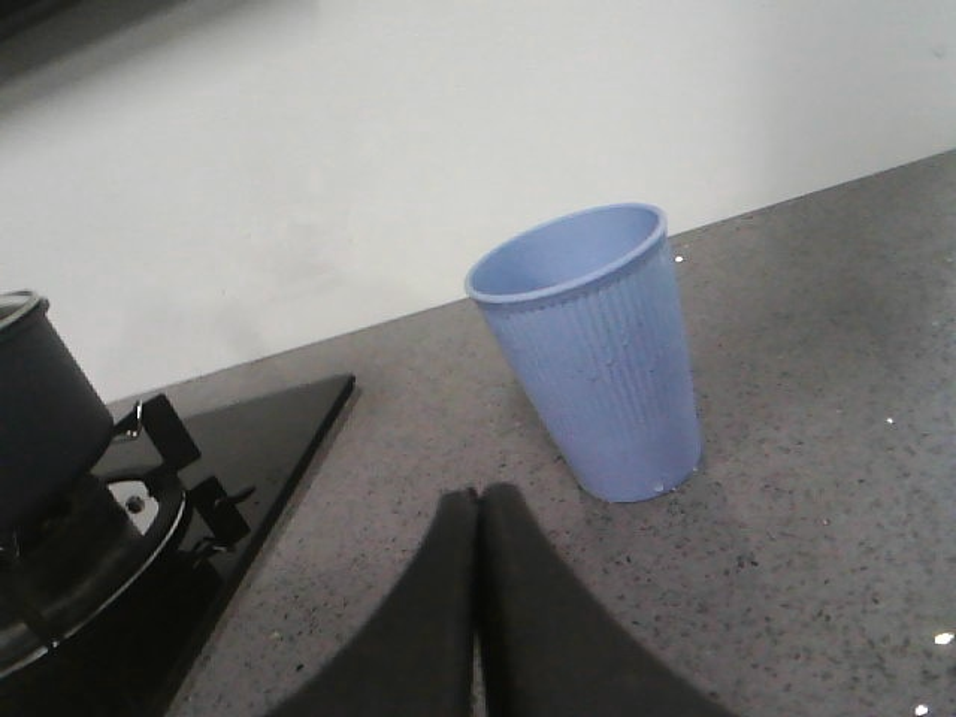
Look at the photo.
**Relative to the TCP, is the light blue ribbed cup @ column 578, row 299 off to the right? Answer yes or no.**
yes

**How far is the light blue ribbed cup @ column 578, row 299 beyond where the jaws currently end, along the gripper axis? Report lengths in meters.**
It's 0.141 metres.

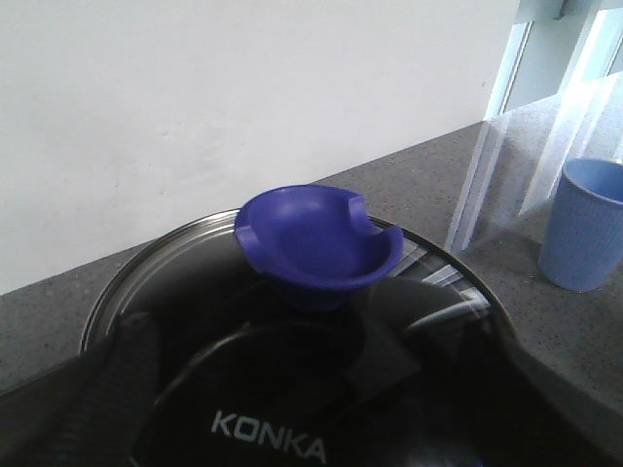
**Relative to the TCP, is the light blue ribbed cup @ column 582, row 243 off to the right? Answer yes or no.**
yes

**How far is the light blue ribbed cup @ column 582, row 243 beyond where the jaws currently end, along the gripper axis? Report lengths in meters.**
It's 0.272 metres.

